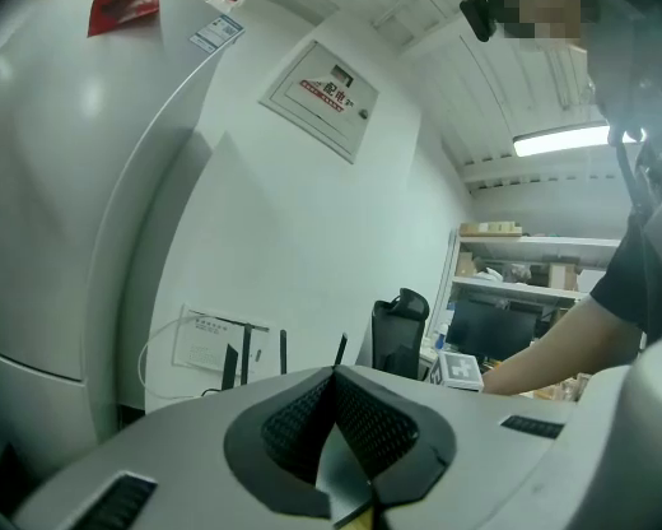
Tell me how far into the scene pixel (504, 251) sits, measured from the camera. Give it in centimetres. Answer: 155.2 cm
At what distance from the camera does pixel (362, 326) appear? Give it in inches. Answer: 36.8 in
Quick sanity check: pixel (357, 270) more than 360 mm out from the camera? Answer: yes
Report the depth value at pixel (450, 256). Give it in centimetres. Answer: 179.1 cm
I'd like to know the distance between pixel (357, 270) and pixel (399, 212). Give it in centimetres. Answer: 43.5 cm
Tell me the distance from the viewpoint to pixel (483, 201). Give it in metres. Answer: 2.175 m
